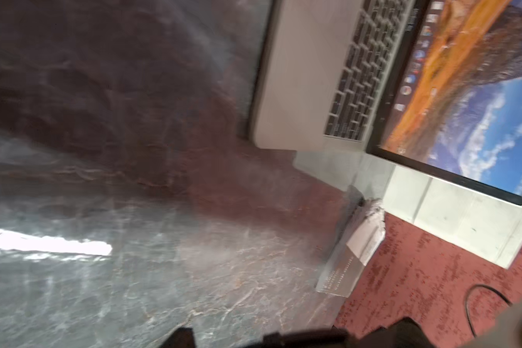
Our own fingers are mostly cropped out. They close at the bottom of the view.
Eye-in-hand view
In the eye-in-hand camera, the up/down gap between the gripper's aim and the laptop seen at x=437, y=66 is 7.3 cm up.
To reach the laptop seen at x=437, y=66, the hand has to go right.
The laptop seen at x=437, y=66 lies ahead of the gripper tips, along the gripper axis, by 27.1 cm.
